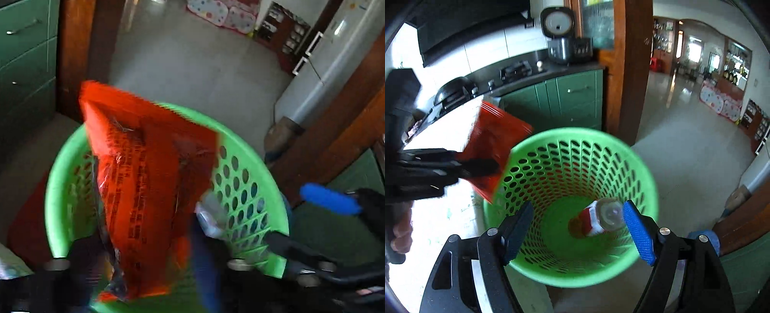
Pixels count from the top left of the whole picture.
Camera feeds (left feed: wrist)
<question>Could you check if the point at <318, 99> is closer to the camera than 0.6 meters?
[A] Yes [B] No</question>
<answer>B</answer>
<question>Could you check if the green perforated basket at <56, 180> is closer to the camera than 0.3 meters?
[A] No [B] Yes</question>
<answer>B</answer>
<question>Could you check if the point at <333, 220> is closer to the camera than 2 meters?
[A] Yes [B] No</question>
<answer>A</answer>
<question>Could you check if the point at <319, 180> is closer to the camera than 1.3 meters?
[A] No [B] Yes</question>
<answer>B</answer>
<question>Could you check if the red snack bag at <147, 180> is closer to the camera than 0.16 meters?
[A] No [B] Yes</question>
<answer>B</answer>
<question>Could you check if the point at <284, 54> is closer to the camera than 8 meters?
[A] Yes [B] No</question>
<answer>A</answer>
